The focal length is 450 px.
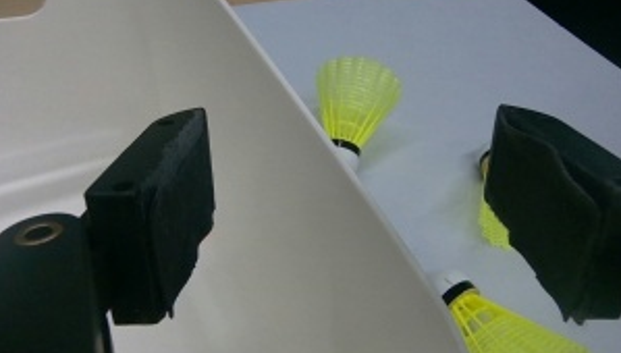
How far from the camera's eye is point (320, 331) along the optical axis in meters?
0.16

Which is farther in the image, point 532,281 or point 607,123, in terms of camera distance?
point 607,123

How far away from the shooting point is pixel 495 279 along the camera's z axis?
0.958 ft

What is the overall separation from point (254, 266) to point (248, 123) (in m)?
0.07

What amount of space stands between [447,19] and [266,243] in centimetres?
42.3

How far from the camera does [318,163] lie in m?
0.13

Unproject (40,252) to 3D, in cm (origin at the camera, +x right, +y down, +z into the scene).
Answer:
(-4.0, 1.1, 6.8)

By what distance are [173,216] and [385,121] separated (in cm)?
30.4

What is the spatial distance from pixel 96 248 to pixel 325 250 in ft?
0.26

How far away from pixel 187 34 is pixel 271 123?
0.240 feet

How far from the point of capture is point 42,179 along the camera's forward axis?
0.26 metres

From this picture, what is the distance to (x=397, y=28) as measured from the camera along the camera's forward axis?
47.1cm

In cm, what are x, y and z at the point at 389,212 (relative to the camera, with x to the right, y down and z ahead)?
(5.4, 2.5, 30.9)

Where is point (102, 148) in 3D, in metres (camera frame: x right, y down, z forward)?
(-0.131, -0.018, 0.286)

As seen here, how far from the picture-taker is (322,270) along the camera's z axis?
14.8cm

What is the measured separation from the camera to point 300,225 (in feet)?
0.50

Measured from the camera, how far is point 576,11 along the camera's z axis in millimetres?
940

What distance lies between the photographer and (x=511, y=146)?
0.09m

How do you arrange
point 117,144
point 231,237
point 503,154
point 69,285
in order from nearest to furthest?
point 69,285, point 503,154, point 231,237, point 117,144

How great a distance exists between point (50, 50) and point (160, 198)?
20.7 centimetres

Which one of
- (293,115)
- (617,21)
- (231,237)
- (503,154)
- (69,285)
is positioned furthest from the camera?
(617,21)

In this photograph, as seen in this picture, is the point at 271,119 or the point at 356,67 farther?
the point at 356,67

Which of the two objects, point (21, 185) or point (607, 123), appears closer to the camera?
point (21, 185)
